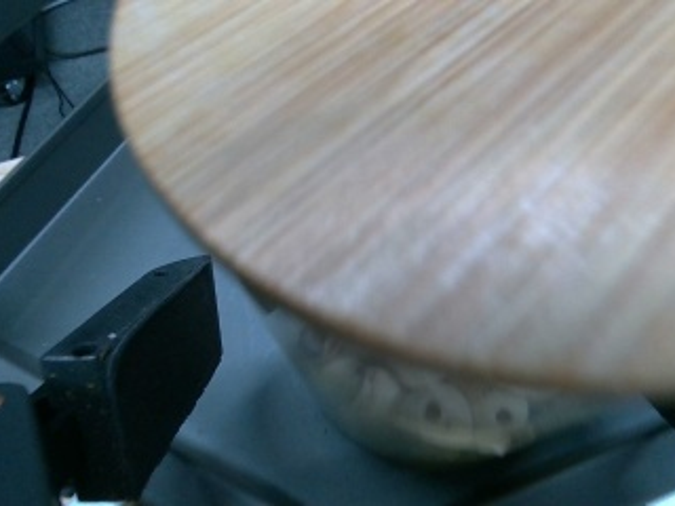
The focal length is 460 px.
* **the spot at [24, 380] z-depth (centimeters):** 9.8
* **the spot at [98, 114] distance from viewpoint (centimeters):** 14.7
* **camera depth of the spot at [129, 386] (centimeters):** 6.7
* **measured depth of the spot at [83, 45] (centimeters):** 155.1
